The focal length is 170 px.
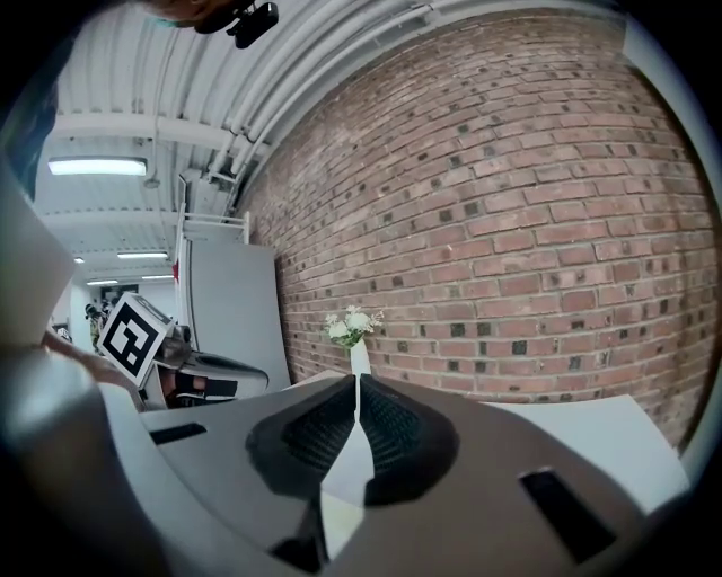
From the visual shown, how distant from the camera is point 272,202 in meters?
1.168

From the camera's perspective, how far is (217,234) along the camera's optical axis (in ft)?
4.273

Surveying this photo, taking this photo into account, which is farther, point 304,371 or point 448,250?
point 304,371

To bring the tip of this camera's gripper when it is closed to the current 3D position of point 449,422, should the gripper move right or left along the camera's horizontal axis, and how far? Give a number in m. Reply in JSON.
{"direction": "right", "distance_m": 0.042}

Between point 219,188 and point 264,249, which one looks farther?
point 219,188

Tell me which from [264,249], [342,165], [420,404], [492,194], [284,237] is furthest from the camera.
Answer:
[284,237]

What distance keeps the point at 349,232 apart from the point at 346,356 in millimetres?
556

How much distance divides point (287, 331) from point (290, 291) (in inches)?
11.36

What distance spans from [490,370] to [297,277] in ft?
3.250

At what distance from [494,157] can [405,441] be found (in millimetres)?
662

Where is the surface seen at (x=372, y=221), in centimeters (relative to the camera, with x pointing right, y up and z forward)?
(4.9, 26.7, 62.6)

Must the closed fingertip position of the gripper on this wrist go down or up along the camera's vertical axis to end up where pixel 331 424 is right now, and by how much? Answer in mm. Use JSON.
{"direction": "down", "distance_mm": 17}

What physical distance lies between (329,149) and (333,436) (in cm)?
109.1

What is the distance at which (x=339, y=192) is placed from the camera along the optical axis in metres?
0.725

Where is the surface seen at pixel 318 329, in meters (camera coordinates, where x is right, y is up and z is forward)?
(-0.217, -0.205, 0.864)

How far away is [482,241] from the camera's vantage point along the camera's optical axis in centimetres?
40.9

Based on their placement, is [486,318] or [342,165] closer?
[486,318]

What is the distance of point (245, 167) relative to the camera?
1256mm

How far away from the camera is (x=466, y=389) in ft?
1.452

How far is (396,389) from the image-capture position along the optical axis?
87 mm

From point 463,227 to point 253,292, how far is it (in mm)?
1035

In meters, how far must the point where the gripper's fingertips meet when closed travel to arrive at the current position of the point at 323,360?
0.839

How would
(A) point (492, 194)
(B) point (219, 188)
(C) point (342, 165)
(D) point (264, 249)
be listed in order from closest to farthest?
(A) point (492, 194) → (C) point (342, 165) → (D) point (264, 249) → (B) point (219, 188)

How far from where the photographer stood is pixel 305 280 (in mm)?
916

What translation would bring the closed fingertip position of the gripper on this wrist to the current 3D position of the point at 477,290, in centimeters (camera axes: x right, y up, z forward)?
(34.1, 5.4, 32.0)

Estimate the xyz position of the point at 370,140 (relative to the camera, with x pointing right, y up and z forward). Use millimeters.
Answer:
(46, 659, 601)

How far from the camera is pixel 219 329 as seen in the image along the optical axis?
0.709 m
